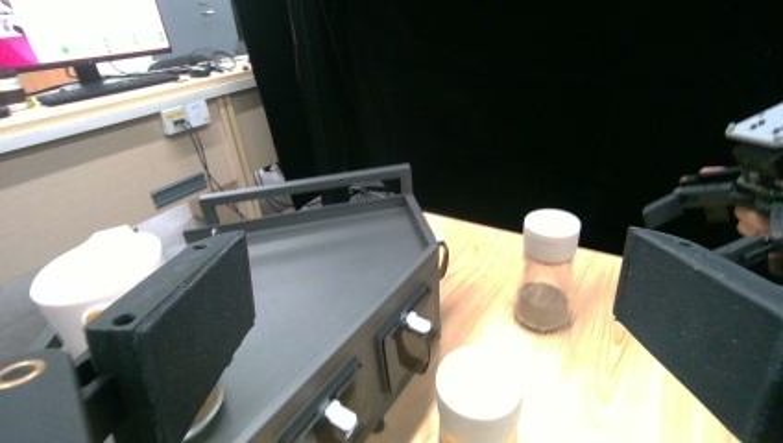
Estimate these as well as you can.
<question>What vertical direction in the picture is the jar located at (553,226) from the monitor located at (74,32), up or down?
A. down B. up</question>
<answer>A</answer>
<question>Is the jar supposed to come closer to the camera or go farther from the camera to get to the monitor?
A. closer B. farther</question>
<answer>B</answer>
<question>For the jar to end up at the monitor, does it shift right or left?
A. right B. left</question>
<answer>B</answer>
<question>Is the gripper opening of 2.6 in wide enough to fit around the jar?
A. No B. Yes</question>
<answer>B</answer>
